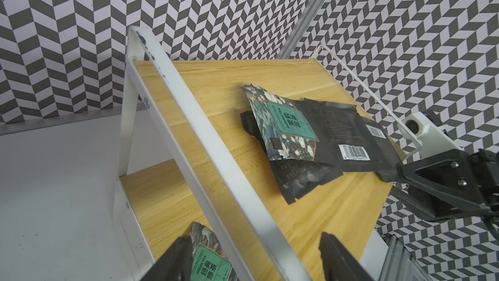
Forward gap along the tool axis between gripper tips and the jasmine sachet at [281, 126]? ~86 mm
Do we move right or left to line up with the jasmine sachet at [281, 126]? right
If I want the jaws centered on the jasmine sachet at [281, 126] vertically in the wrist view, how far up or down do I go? up 8 mm
